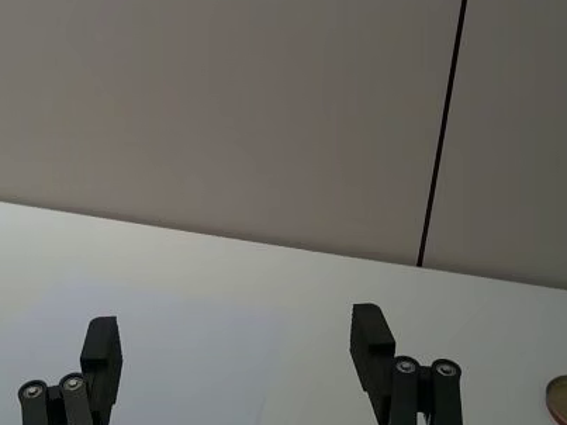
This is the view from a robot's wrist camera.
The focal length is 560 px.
Let me know whether point x=246, y=96 is farther from the camera than 0.4 meters.
A) Yes B) No
A) Yes

Taking depth into account, what's the distance between point x=144, y=152 and point x=162, y=400?
A) 0.29 meters B) 0.15 meters
A) 0.29 meters

From point x=422, y=58, how far is point x=369, y=351?
A) 0.71 meters B) 0.42 meters
B) 0.42 meters

For the log: distance between point x=109, y=300 and point x=246, y=96?
A) 0.15 meters B) 0.09 meters C) 0.38 meters D) 0.24 meters
D) 0.24 meters

Distance from camera to point x=369, y=351: does it exceed 0.2 meters?
A) No B) Yes
A) No

What is the distance between the camera and point x=422, y=58?
A) 0.10 meters B) 0.18 meters C) 0.52 meters D) 0.30 meters
C) 0.52 meters

Distance of point x=162, y=400 from camera < 0.63 meters?
A) No B) Yes
B) Yes

